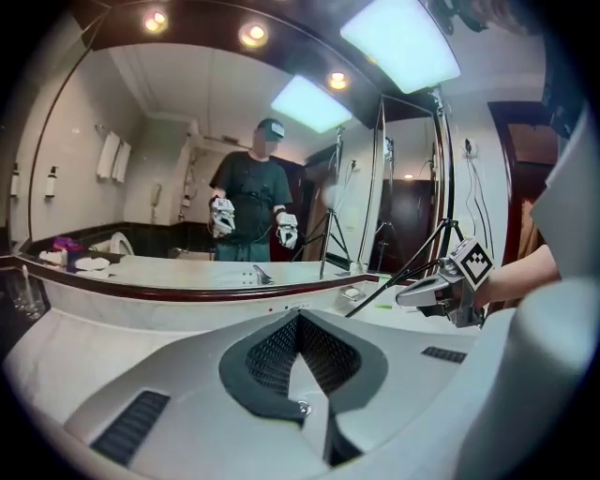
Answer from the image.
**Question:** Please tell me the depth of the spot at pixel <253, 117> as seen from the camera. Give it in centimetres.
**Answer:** About 132.0 cm.

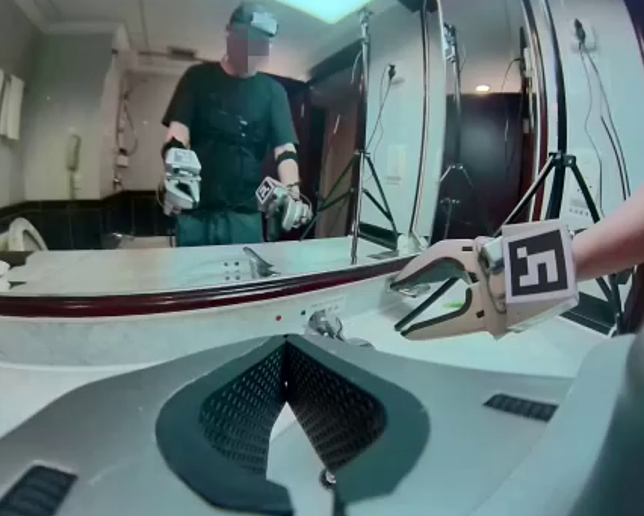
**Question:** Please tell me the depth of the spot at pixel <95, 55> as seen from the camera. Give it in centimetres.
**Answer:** About 66.0 cm.

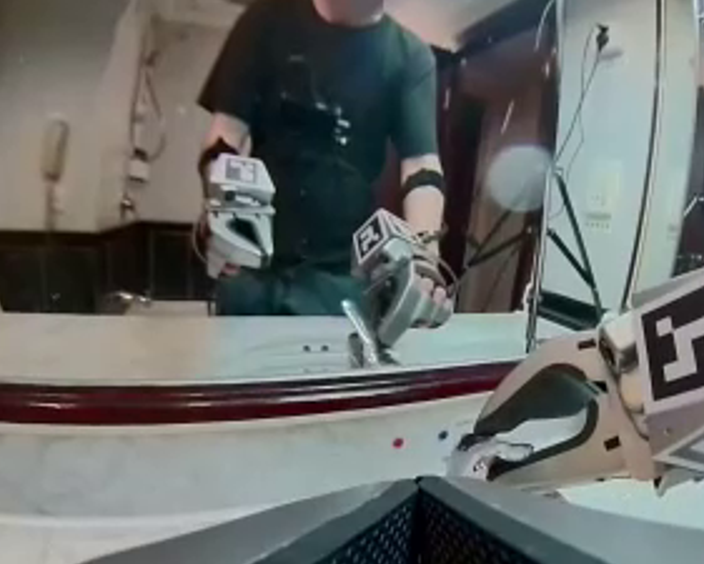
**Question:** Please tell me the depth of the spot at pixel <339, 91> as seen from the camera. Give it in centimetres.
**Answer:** About 81.2 cm.

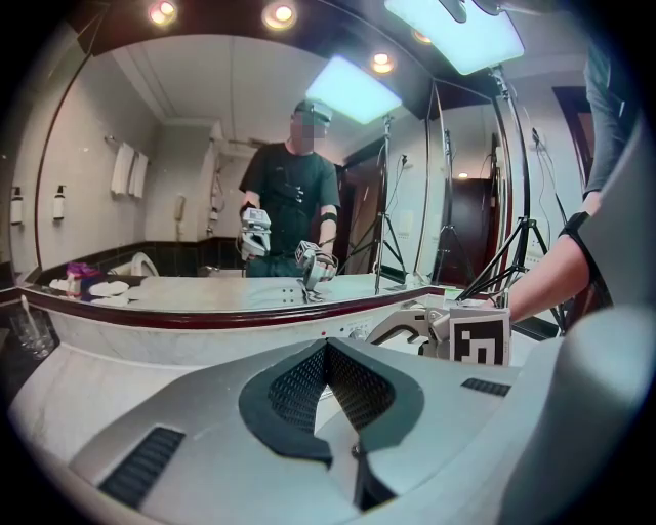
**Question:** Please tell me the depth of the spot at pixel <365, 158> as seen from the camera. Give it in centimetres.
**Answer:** About 165.2 cm.

